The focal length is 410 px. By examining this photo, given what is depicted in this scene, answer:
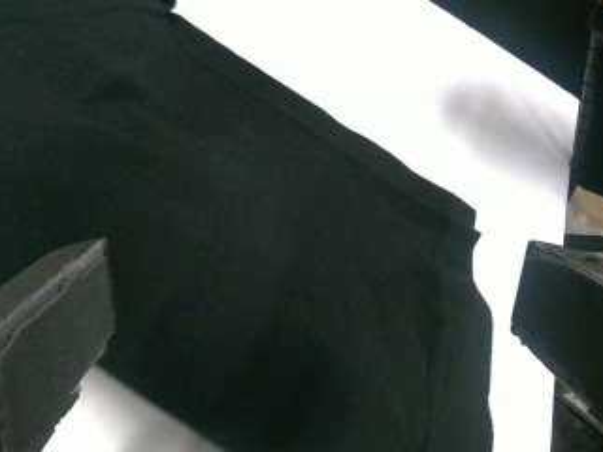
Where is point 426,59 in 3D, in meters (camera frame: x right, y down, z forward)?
(0.100, -0.134, 0.334)

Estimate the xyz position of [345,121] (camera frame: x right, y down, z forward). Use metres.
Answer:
(0.028, -0.066, 0.260)

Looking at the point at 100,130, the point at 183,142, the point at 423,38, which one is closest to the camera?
the point at 100,130

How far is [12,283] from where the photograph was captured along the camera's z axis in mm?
62

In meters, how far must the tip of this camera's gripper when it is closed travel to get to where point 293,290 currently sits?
0.070

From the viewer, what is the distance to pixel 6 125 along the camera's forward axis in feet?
0.535

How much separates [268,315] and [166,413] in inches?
2.08

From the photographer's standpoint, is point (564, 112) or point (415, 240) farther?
point (564, 112)

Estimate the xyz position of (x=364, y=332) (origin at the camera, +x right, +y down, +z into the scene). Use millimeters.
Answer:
(28, 48, 186)

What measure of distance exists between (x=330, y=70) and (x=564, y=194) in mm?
197

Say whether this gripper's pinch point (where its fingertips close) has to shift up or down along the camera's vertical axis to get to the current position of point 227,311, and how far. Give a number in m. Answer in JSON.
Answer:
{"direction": "down", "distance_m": 0.027}

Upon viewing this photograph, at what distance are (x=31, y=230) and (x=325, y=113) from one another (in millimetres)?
171

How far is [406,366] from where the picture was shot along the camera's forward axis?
0.188 meters

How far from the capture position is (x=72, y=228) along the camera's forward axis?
0.153m

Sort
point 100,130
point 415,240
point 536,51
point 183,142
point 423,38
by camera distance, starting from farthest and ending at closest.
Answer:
1. point 536,51
2. point 423,38
3. point 415,240
4. point 183,142
5. point 100,130

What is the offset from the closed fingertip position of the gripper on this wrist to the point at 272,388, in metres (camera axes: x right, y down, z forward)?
(-0.014, 0.057, 0.046)

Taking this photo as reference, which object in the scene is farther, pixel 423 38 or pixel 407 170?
pixel 423 38

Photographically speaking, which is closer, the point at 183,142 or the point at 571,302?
the point at 571,302

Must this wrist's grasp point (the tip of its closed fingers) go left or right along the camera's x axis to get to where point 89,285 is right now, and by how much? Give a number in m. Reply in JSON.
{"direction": "left", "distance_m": 0.044}

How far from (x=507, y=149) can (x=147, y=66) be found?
0.258m

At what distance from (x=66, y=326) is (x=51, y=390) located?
0.41 inches

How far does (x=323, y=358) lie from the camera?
17.1 centimetres

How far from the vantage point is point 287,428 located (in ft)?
0.516

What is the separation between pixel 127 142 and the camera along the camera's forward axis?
0.591 feet

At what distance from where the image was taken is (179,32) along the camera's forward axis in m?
0.239

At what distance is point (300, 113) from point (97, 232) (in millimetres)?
137

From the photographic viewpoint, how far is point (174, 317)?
156 mm
